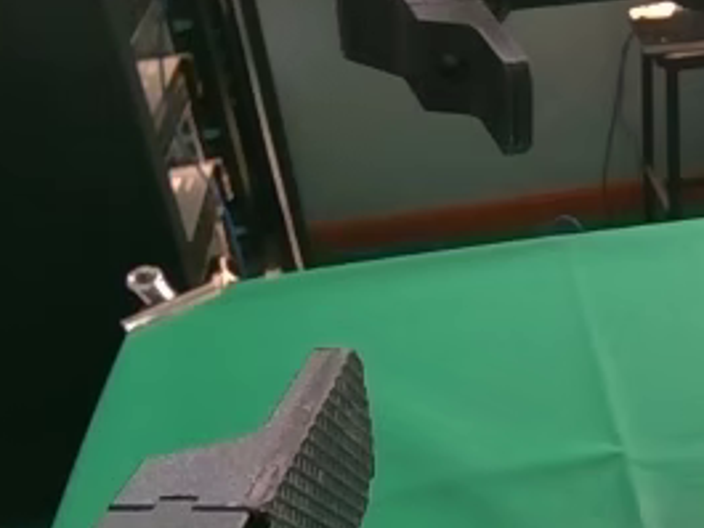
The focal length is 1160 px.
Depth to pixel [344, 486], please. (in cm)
~14.3 centimeters
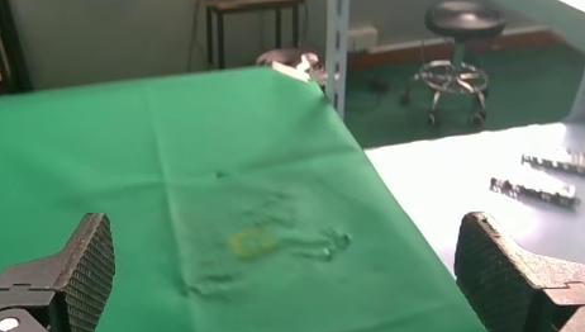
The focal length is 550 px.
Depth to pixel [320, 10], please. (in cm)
~310.0 centimeters
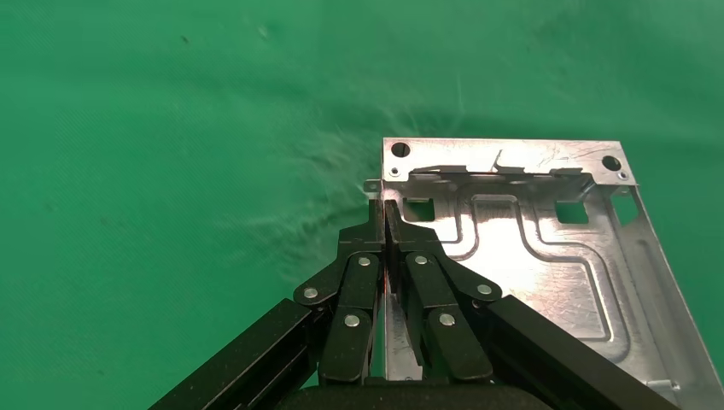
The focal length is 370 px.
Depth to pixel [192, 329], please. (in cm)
~17.3 centimeters
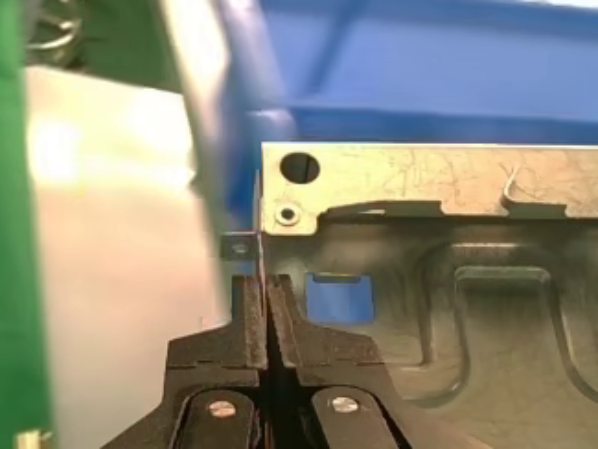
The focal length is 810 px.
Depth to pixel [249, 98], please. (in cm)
~32.6 centimeters
